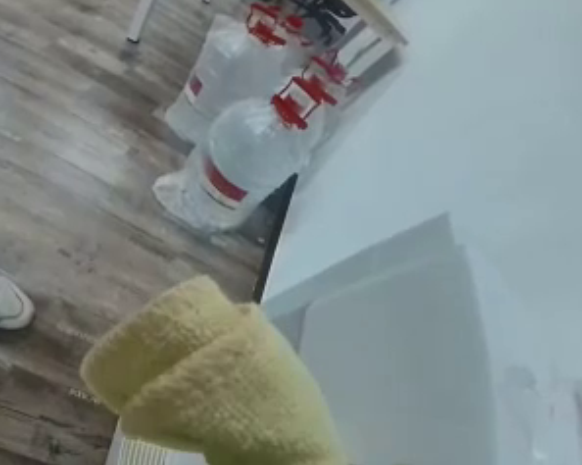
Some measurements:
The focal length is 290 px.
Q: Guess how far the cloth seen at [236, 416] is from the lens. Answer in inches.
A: 2.5 in or so.
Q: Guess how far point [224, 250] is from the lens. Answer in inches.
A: 41.2 in or so.
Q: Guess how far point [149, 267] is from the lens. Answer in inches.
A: 33.7 in or so.
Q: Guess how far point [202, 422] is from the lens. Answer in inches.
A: 2.4 in or so.
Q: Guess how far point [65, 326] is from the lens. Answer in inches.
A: 25.0 in or so.
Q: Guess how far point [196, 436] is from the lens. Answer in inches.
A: 2.4 in or so.
